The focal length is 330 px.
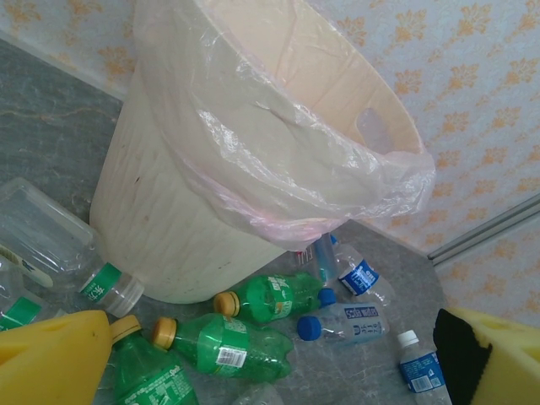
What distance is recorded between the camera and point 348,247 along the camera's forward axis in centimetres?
59.9

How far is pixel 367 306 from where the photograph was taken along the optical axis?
1.706ft

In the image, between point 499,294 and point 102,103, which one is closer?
point 102,103

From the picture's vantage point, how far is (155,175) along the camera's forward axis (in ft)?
0.85

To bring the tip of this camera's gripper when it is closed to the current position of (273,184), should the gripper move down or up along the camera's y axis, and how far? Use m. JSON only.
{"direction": "up", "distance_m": 0.047}

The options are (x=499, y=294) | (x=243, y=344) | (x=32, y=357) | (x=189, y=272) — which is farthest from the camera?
(x=499, y=294)

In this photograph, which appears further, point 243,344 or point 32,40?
point 32,40

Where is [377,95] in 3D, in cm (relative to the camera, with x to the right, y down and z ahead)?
(12.7, -12.2, 37.4)

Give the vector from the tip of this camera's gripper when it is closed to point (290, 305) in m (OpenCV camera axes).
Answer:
(0.031, 0.099, 0.341)

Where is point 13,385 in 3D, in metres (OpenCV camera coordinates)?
(-0.047, 0.034, 0.062)

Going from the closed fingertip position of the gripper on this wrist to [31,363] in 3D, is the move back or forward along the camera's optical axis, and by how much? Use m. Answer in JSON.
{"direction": "back", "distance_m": 0.028}

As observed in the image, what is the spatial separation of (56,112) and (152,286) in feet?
0.95

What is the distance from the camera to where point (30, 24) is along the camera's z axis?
0.50 metres

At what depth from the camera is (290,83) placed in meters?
0.43

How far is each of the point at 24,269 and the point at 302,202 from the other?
25.8 cm

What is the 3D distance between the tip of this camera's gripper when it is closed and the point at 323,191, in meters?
0.14

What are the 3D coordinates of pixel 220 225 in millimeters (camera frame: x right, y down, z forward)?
(-36, 18, 266)

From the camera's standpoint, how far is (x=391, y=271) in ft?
2.44

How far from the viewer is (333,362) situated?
1.605ft

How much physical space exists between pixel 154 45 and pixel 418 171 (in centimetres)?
19.4

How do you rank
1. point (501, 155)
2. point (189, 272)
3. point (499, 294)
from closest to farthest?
point (189, 272) < point (501, 155) < point (499, 294)

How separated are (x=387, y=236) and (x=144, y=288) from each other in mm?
678

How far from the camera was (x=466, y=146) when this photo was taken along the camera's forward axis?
0.68 meters

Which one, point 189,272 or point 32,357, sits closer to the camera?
point 32,357

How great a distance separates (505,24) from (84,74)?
670 mm

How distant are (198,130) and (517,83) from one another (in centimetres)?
63.3

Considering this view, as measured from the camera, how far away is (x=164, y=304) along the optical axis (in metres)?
0.39
